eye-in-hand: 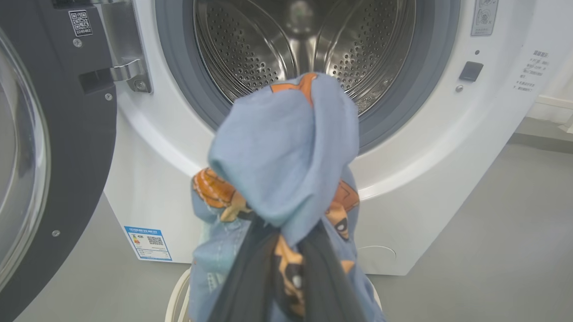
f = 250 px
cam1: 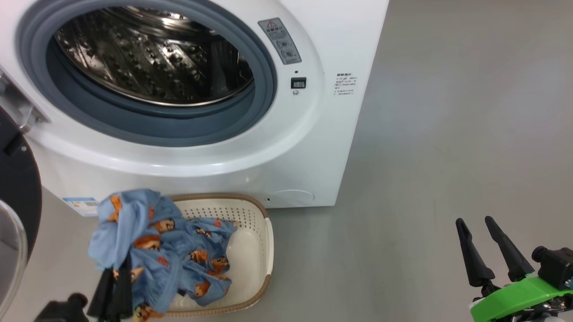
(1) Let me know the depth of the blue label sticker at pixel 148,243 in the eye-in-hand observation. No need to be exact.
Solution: 46 cm
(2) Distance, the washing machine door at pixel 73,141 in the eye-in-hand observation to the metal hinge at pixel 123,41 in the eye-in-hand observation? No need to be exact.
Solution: 11 cm
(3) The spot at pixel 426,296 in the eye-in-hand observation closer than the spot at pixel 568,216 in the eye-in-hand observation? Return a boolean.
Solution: True
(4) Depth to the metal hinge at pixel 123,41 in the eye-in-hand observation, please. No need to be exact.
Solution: 23 cm
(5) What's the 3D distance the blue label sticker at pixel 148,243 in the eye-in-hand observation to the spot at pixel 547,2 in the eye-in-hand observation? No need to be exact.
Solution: 64 cm
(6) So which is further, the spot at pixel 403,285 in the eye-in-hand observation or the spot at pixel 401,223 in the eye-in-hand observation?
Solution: The spot at pixel 403,285 in the eye-in-hand observation
